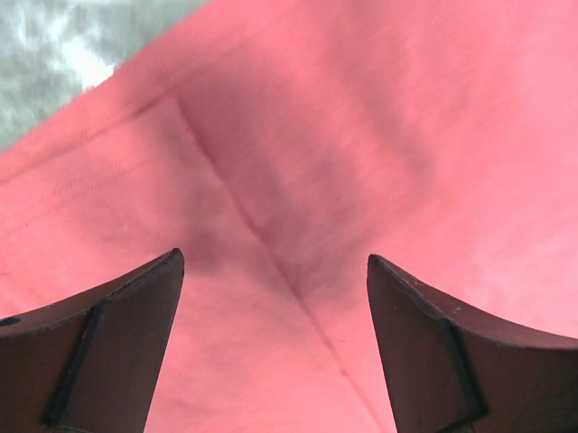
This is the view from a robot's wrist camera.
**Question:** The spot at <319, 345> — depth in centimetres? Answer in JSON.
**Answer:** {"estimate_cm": 23.4}

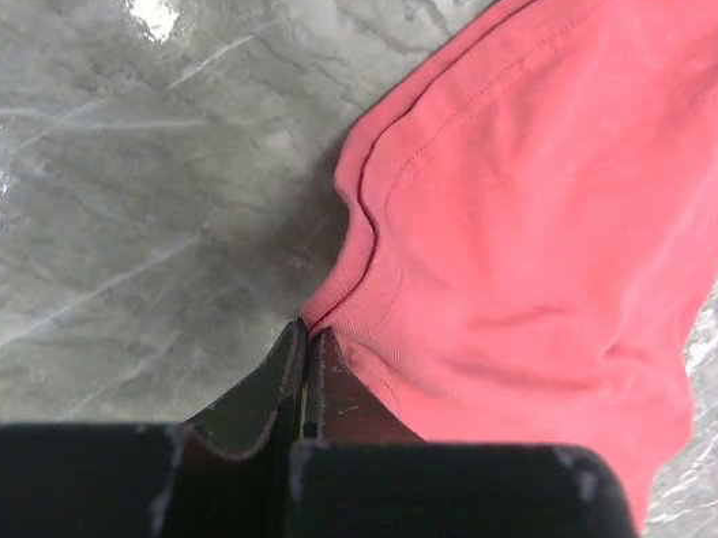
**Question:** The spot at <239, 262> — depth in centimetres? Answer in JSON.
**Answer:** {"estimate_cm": 19.7}

